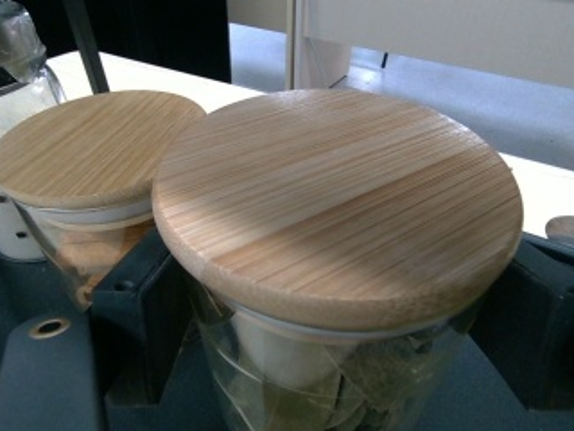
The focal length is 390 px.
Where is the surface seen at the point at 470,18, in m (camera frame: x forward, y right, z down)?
(1.229, 0.583, -0.622)

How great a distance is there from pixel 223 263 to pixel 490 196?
45 mm

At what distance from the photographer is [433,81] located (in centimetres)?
214.9

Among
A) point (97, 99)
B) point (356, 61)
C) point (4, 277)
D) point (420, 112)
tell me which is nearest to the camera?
point (420, 112)

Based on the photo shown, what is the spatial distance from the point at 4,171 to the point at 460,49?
4.840 ft

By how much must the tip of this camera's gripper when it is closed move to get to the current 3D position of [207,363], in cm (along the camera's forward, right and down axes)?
(4.2, -4.1, 5.0)

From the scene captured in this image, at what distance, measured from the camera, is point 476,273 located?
0.053 m

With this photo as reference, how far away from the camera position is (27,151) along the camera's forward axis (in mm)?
119

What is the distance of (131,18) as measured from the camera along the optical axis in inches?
39.05

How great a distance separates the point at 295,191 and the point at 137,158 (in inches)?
2.90

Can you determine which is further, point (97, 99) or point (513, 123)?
point (513, 123)

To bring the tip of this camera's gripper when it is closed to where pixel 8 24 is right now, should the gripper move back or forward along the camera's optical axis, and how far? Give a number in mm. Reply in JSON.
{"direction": "forward", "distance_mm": 28}

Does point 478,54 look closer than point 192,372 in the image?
No

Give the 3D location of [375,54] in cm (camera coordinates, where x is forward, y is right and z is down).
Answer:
(246.8, 56.3, -101.7)

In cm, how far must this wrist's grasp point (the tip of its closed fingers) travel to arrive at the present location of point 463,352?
9.8

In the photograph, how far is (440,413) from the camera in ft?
0.477

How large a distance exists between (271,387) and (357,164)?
0.042 m

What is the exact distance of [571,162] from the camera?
5.050 feet

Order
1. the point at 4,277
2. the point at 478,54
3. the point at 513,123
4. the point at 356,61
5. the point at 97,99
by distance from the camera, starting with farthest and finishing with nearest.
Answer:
1. the point at 356,61
2. the point at 513,123
3. the point at 478,54
4. the point at 4,277
5. the point at 97,99

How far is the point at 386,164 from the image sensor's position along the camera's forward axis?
70 millimetres

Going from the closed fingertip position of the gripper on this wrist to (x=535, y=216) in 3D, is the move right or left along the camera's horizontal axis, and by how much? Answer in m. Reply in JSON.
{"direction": "right", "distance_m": 0.155}

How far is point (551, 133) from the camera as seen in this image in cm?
171.4

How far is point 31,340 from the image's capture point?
0.060 m

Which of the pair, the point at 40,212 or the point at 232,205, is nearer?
the point at 232,205

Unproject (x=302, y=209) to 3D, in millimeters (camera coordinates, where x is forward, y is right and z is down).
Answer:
(61, 2, -1)

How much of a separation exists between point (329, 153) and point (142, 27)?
3.735 ft

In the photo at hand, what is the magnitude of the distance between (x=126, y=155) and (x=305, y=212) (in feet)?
0.268
